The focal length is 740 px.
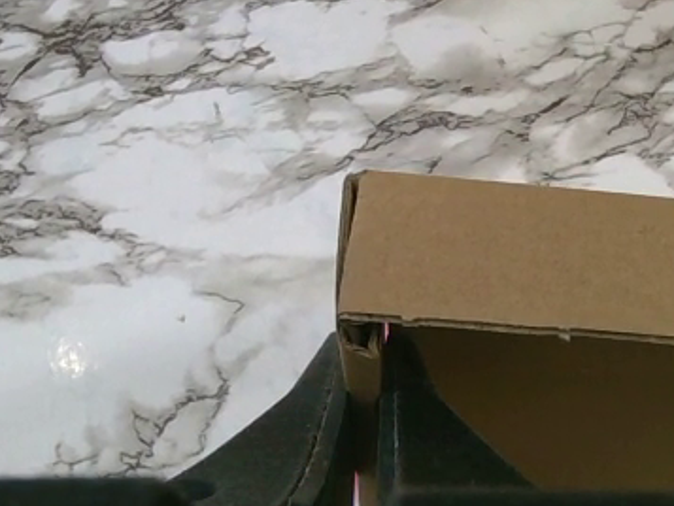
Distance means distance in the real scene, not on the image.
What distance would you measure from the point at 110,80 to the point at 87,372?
119 millimetres

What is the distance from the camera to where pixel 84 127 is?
28.8 cm

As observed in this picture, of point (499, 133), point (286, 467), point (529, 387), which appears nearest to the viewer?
point (286, 467)

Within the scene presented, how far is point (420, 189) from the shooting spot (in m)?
0.114

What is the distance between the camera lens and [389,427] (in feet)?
0.312

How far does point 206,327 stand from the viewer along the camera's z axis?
24.7 centimetres

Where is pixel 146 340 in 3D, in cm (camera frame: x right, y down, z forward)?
(-6.1, 2.9, 24.7)

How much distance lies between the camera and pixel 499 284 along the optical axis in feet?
0.340

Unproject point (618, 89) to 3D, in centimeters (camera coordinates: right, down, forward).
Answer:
(10.7, -6.2, 27.1)

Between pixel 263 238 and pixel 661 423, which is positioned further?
pixel 263 238

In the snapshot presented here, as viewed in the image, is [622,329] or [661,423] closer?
[622,329]

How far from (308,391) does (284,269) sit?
143 mm

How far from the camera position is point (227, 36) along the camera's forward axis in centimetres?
30.1

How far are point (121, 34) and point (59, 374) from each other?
0.466ft

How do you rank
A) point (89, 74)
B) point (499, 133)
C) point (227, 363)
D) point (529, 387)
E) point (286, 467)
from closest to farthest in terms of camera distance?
1. point (286, 467)
2. point (529, 387)
3. point (227, 363)
4. point (499, 133)
5. point (89, 74)

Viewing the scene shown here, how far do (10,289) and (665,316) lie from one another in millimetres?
224

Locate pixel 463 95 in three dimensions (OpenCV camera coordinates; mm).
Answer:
(48, -60, 277)

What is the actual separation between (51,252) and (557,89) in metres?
0.192

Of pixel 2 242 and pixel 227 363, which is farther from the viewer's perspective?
pixel 2 242

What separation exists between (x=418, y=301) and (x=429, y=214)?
0.016 meters

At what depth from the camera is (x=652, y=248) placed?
0.354 ft

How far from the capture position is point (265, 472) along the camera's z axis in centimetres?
8.2

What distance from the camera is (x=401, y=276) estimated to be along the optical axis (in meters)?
0.103
